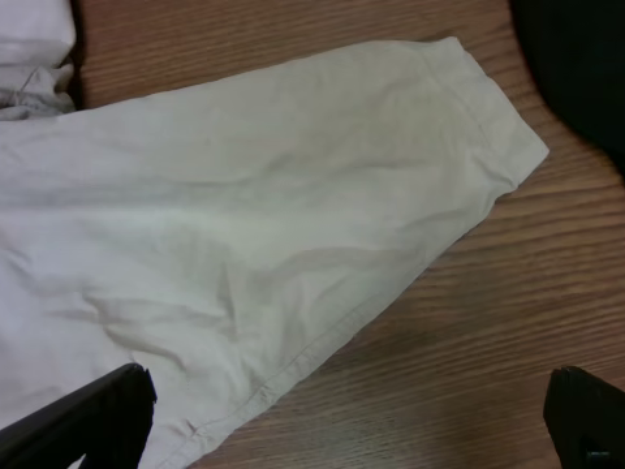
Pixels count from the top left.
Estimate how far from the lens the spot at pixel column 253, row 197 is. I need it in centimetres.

~28.2 cm

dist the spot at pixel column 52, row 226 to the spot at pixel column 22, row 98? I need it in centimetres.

~9.0 cm

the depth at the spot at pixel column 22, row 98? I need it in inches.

~11.9 in

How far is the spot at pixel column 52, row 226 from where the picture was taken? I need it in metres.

~0.298 m

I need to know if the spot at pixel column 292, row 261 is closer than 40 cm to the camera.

yes

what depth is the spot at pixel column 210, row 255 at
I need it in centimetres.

~28.6 cm

